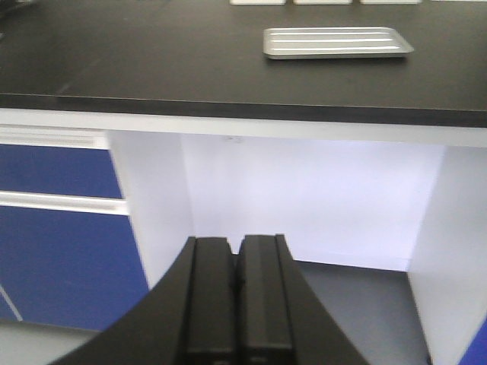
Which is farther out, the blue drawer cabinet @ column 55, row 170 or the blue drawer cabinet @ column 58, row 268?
My answer is the blue drawer cabinet @ column 58, row 268.
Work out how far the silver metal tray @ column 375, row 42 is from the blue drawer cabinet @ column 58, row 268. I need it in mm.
I'd say 783 mm.
